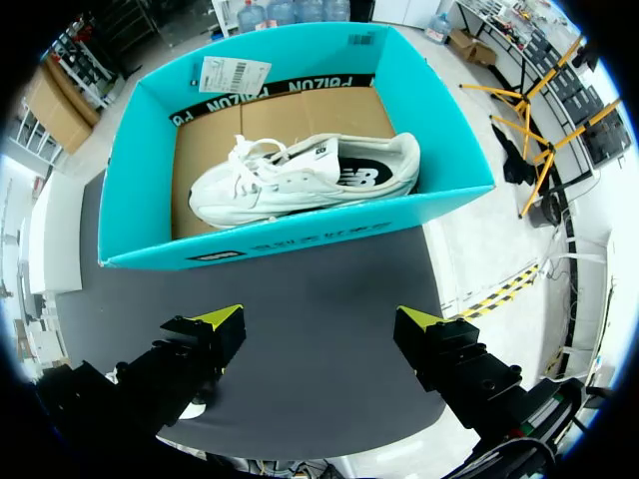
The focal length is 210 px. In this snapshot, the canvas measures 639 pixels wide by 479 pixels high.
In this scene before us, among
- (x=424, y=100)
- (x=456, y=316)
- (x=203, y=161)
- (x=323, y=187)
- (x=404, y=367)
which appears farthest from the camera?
(x=456, y=316)

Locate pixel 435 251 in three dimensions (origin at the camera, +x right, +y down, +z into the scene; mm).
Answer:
(653, 98, 1064)

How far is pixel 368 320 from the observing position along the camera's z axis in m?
0.272

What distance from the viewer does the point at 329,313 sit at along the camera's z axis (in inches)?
10.77

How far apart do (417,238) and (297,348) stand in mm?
237

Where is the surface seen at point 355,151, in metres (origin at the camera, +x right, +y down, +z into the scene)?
(0.043, -0.099, 0.236)

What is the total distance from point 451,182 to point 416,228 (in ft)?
0.333

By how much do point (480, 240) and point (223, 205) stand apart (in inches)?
56.32

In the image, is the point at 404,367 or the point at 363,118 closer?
the point at 404,367

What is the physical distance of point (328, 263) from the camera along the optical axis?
0.933 feet

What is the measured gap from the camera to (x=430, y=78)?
0.173m

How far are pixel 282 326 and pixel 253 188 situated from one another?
0.615 feet

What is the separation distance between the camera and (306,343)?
266mm

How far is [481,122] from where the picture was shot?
1.230m

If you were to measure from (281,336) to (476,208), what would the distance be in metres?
1.414

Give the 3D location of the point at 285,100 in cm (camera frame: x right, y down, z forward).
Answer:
(-6.3, -24.2, 32.3)

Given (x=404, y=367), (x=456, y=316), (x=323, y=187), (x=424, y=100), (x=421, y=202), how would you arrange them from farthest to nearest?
1. (x=456, y=316)
2. (x=404, y=367)
3. (x=424, y=100)
4. (x=323, y=187)
5. (x=421, y=202)

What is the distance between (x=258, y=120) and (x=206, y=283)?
0.281 metres

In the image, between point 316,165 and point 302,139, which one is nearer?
point 316,165

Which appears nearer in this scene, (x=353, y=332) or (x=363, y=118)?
(x=353, y=332)

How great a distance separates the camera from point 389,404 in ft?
0.810

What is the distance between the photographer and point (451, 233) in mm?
1083

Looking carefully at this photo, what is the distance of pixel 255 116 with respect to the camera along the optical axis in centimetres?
31.7
